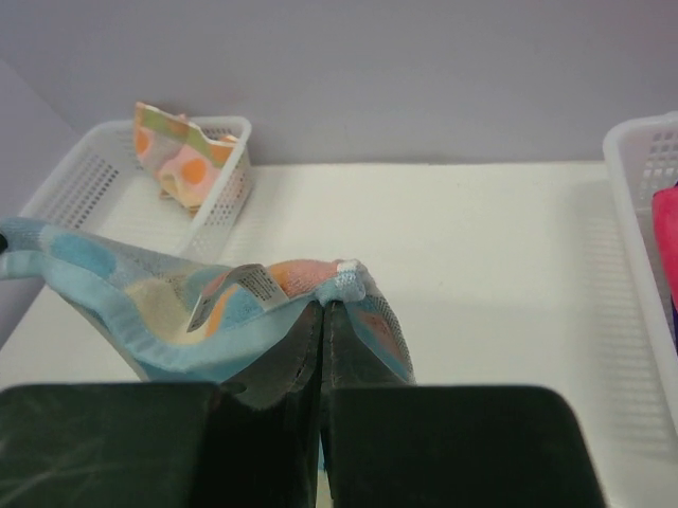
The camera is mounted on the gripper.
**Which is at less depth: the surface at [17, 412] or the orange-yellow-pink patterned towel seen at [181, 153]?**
The surface at [17, 412].

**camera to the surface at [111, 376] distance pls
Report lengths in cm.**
It's 54.5 cm away.

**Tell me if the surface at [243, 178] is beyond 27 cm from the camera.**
yes

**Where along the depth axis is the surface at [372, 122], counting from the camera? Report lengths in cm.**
Maybe 57.5 cm.

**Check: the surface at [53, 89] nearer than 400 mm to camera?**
no

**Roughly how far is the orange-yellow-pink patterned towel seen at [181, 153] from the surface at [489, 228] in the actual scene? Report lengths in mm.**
Approximately 472 mm.

